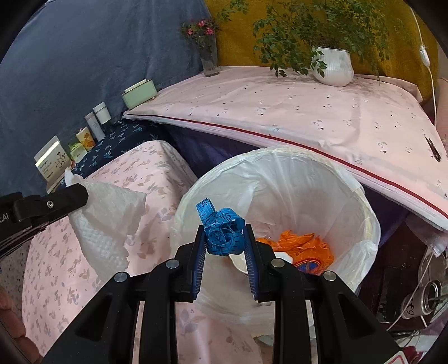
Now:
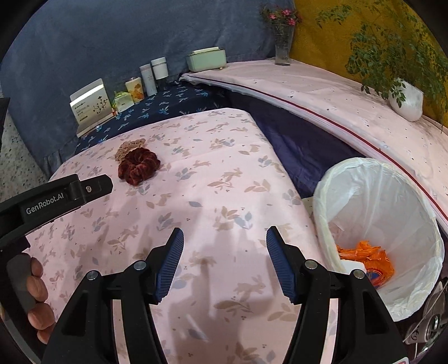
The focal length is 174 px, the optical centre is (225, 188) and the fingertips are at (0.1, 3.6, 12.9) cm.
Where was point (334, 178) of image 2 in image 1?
[206, 186]
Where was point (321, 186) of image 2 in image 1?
[183, 199]
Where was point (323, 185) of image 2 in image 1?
[185, 198]
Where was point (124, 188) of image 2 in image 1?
[74, 234]
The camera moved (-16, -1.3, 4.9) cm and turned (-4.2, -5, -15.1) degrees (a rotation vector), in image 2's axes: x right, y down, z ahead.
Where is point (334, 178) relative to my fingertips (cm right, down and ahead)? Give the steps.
Same point in image 1: (206, 186)
Lens distortion: too large to triangulate
Depth ≈ 21.4 cm
Right of the camera ≈ 15.7 cm
Down from the camera ≈ -1.4 cm
From the fingertips = (right, down, depth) − fingertips = (15.7, -1.4, 21.4) − (0.1, 3.6, 12.9) = (15.6, -5.0, 8.5) cm
Between the fingers? no
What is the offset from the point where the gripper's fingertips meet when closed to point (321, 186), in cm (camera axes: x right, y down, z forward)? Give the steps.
Same point in image 1: (183, 199)
Lens distortion: too large to triangulate
Depth ≈ 19.6 cm
Right of the camera ≈ 12.1 cm
Down from the camera ≈ -0.3 cm
From the fingertips = (right, down, depth) − fingertips = (12.1, -0.3, 19.6) − (0.1, 3.6, 12.9) = (12.0, -3.9, 6.7) cm
Between the fingers? no
